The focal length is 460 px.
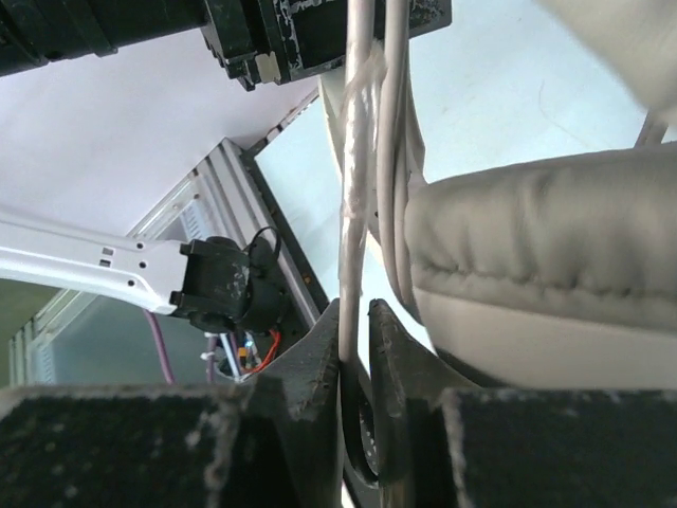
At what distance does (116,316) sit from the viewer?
736mm

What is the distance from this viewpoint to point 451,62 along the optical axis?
534 millimetres

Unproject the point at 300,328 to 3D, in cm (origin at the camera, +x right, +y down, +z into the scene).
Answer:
(-4.2, 8.5, 52.3)

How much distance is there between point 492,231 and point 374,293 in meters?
0.40

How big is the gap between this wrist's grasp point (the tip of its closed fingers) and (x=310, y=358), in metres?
0.06

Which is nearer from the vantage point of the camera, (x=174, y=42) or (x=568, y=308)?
(x=568, y=308)

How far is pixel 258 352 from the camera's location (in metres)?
0.54

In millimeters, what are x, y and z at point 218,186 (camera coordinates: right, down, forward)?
(-180, -101, 696)

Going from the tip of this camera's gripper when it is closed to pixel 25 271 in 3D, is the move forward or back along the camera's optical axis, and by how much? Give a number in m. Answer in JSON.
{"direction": "forward", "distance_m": 0.224}

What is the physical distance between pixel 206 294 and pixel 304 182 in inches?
8.89

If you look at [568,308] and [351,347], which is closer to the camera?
[568,308]

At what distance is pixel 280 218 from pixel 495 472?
603 mm

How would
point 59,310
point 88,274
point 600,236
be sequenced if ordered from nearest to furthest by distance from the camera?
point 600,236, point 88,274, point 59,310

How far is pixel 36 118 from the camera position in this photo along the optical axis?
0.59 metres

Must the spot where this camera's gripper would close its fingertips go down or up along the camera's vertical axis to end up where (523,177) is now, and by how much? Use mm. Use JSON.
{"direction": "up", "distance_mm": 33}

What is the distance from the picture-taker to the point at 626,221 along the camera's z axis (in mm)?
69

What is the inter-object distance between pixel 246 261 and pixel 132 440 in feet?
1.45

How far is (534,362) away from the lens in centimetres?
8.5

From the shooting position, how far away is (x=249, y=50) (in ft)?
0.49

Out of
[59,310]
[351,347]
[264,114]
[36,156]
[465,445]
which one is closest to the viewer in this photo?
[465,445]

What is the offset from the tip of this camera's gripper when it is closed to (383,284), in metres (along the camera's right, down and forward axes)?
(0.042, 0.014, 0.337)

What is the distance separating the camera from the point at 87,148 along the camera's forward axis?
25.53 inches

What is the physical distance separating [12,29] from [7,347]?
960 mm

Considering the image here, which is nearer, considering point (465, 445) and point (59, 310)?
point (465, 445)

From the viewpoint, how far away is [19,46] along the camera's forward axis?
0.14m

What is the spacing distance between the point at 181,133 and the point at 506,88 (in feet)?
1.52

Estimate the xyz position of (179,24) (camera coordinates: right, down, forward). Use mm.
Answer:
(-54, -77, 155)
